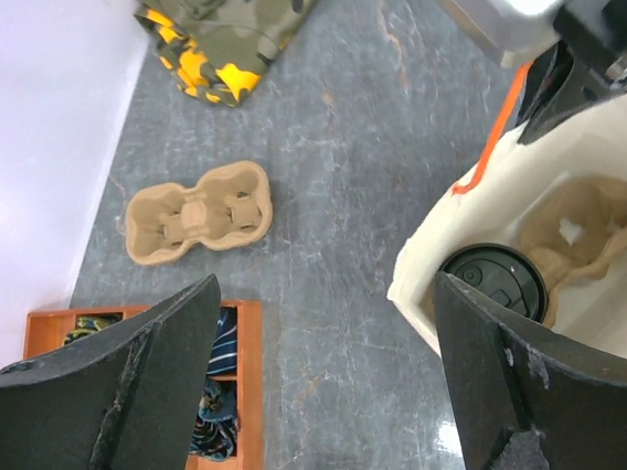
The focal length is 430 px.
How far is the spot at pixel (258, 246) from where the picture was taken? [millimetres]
567mm
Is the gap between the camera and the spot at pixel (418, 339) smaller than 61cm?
yes
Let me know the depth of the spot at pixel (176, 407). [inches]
4.3in
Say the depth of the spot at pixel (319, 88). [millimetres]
575mm
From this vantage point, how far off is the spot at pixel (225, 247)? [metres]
0.531m
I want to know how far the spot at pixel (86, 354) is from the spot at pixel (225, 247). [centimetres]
45.3cm
